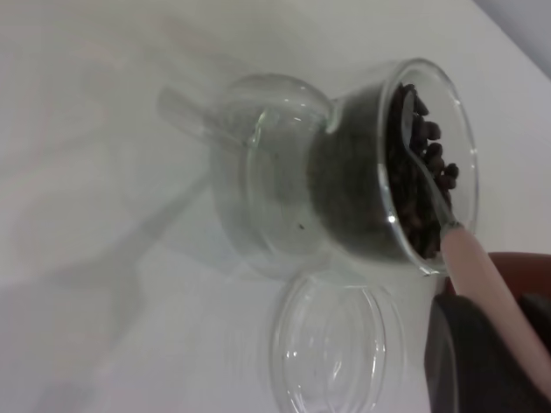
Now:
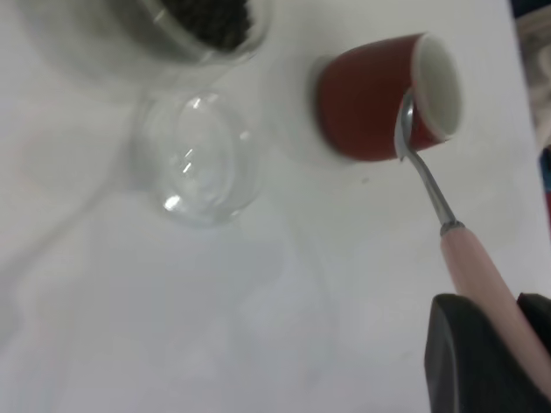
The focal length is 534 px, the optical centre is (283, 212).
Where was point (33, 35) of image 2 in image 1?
[207, 191]
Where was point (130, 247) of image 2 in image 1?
out of view
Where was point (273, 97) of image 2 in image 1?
[403, 287]
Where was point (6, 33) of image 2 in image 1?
[183, 185]
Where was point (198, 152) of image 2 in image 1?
[326, 341]
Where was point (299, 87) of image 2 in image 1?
[427, 278]
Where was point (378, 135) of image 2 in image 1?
hidden
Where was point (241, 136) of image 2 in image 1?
[369, 328]
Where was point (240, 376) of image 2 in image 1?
out of view
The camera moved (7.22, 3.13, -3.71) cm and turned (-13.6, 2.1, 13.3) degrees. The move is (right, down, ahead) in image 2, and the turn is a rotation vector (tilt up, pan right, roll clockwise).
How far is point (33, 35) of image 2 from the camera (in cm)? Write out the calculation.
In image 1: (207, 191)
Lens distortion: small
Without the rotation = (207, 191) rotated by (13.6, -2.1, -13.3) degrees = (166, 83)
Disparity in x = 166 - 33 = 133 px
Pixels from centre = 166 - 283 = -117 px
Depth = (focal length * move right - pixels from centre * move ahead) / disparity = (534 * 7.22 - (-117) * (-3.71)) / 133 = (3855.48 - 434.07) / 133 = 3421.41 / 133 = 25.7 cm
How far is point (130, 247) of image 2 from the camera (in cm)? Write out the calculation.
In image 1: out of view, so can't triangulate
Depth by eye ≈ 28.9 cm
